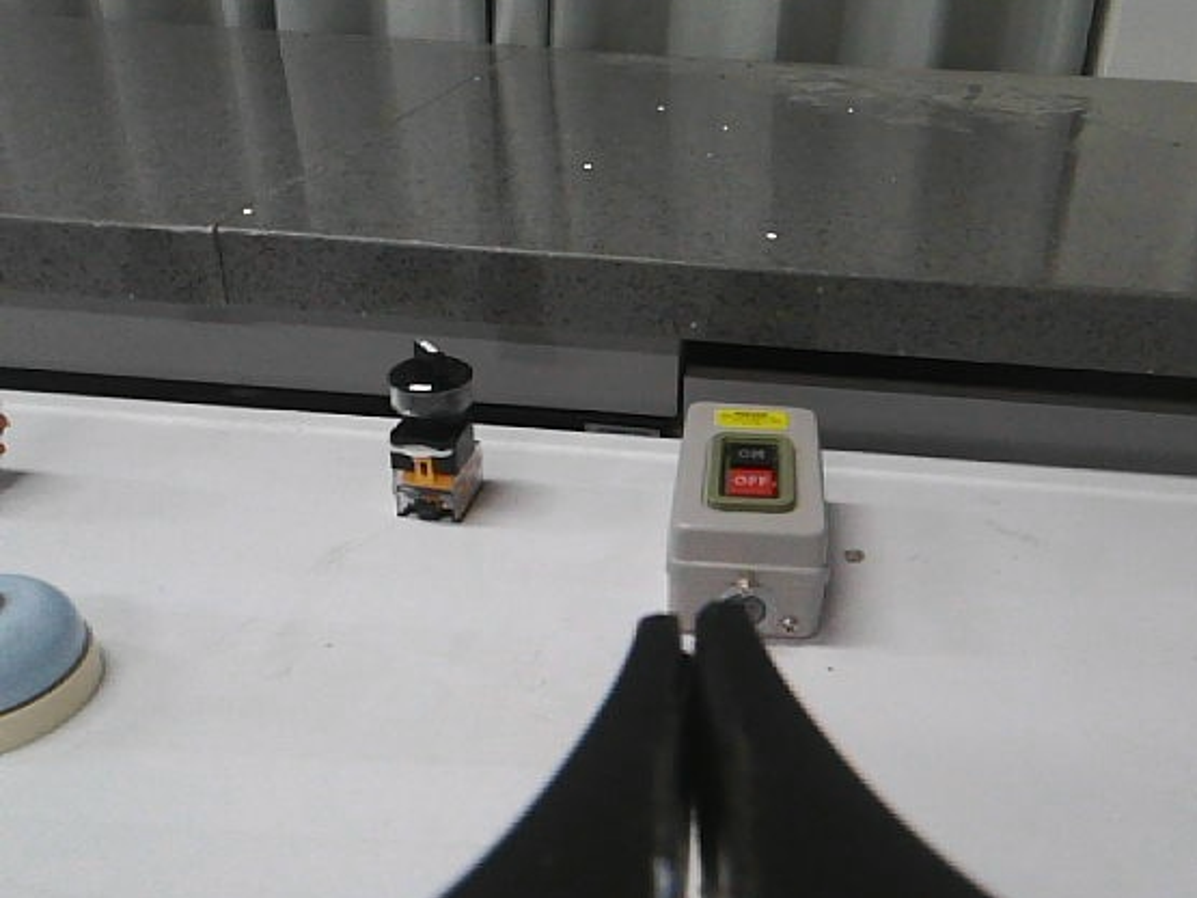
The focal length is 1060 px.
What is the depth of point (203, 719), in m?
0.354
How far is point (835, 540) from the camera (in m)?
0.463
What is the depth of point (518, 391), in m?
0.544
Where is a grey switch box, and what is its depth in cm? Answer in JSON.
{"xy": [749, 523], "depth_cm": 38.1}
